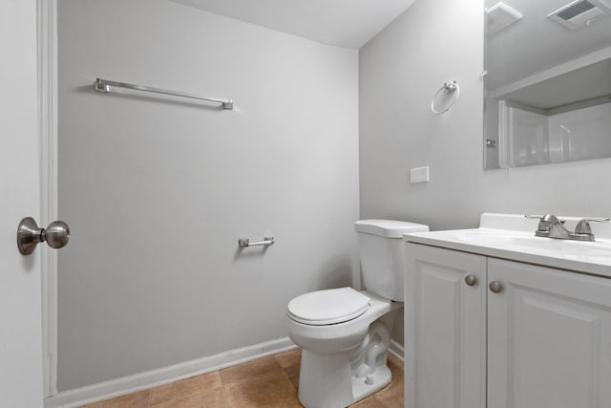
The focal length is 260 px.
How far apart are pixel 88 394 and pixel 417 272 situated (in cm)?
166

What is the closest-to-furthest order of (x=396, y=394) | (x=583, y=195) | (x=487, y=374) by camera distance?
(x=487, y=374)
(x=583, y=195)
(x=396, y=394)

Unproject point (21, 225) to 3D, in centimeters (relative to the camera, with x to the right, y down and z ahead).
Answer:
(-46, 4, 43)

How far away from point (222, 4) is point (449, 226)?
1.72 meters

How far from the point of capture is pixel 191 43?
4.86 ft

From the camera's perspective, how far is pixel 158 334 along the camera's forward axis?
1.44m

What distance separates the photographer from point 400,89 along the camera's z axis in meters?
1.62

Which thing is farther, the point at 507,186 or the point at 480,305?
the point at 507,186

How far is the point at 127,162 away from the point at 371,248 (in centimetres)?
138

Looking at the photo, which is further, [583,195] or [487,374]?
[583,195]

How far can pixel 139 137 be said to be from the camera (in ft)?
4.53

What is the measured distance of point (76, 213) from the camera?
128 centimetres

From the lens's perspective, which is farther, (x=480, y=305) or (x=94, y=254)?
(x=94, y=254)

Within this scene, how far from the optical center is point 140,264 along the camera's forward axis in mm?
1400

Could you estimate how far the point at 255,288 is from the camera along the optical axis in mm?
1659

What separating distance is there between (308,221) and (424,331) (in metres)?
1.03

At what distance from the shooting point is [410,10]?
1534mm

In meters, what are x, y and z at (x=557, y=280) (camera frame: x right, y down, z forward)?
(0.58, 0.18, 0.61)

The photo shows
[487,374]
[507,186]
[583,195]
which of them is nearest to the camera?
[487,374]

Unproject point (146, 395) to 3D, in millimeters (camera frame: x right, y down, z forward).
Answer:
(-816, 980, 1351)

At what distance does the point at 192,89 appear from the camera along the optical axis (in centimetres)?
149

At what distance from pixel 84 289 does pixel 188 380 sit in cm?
72

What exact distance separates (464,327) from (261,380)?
1.14 meters
